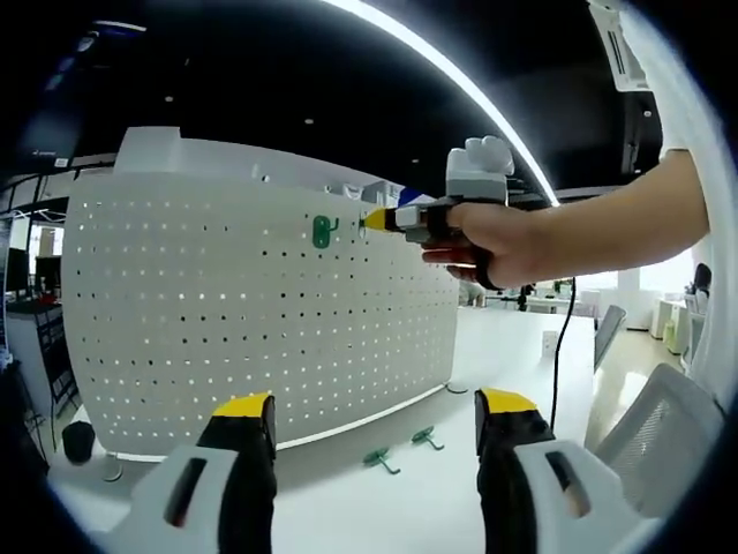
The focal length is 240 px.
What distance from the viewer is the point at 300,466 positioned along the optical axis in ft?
0.82

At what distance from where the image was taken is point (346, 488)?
0.711ft

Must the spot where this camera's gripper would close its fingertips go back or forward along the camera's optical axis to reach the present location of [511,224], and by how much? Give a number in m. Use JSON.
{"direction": "forward", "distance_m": 0.055}

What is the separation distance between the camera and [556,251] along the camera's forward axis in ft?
0.50

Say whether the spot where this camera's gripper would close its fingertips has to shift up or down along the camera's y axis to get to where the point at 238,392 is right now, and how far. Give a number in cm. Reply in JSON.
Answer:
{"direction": "down", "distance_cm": 9.0}

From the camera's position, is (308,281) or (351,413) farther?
(351,413)

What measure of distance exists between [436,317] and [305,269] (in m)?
0.30

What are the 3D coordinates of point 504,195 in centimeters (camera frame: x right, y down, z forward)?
(13.3, -8.7, 20.9)

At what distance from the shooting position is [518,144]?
214.0 cm

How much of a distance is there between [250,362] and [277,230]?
0.17 meters

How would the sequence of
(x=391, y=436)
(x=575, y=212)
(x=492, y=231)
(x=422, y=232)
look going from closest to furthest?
(x=575, y=212)
(x=492, y=231)
(x=422, y=232)
(x=391, y=436)

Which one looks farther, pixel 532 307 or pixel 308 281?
pixel 532 307

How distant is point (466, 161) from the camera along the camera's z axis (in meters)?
0.22

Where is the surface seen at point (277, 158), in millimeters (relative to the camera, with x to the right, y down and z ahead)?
(-1143, -1477, 2506)

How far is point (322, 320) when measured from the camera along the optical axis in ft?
1.07

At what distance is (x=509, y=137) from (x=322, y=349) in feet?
9.43

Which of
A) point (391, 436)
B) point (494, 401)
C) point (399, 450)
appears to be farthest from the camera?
point (391, 436)

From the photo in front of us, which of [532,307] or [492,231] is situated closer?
[492,231]

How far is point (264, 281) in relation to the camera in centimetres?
27.5

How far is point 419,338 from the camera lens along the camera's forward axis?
0.46 meters

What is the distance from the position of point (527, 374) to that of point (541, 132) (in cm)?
329.5

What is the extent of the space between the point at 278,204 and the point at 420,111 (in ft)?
8.74

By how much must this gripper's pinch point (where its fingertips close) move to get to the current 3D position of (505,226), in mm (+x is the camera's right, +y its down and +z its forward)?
(117, -98, 59)

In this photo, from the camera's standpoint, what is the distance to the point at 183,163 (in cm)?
182.8

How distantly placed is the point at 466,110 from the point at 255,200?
2.82 metres

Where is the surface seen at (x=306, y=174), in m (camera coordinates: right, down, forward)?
(-0.826, -1.331, 2.757)

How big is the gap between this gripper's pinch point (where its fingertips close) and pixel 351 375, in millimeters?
257
